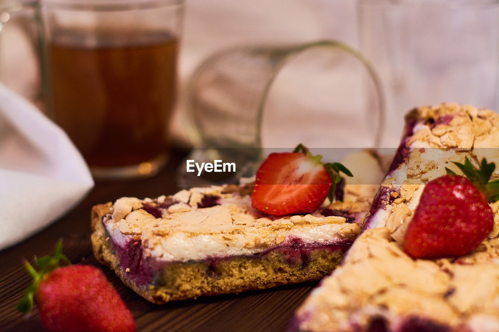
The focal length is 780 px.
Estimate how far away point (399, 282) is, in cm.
25.6
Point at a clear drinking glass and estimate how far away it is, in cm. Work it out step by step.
Pixel: (268, 99)
Edge pixels: (195, 121), (379, 84)
Span in pixels = sqrt((379 - 195)^2 + (121 - 84)^2) = 188 px
True span: about 10.1 cm
Depth = focal length * true span / span in pixels = 780 * 10.1 / 188 = 41.9 cm
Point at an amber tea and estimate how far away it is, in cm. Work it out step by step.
Pixel: (115, 96)
Edge pixels: (105, 37), (126, 165)
Span in pixels = sqrt((126 - 105)^2 + (165 - 37)^2) = 130 px
True span: about 6.6 cm
Depth = focal length * true span / span in pixels = 780 * 6.6 / 130 = 39.6 cm
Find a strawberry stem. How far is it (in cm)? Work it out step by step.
Pixel: (40, 274)
Edge pixels: (18, 309), (62, 240)
Span in pixels = sqrt((62 - 18)^2 + (309 - 240)^2) = 82 px
True span: about 2.7 cm
Depth = focal length * true span / span in pixels = 780 * 2.7 / 82 = 25.7 cm
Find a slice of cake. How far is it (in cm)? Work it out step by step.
Pixel: (223, 240)
Edge pixels: (94, 250), (359, 230)
Span in pixels = sqrt((359 - 94)^2 + (250 - 230)^2) = 266 px
True span: about 10.0 cm
Depth = focal length * true span / span in pixels = 780 * 10.0 / 266 = 29.3 cm
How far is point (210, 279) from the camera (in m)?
0.289
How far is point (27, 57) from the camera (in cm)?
40.3
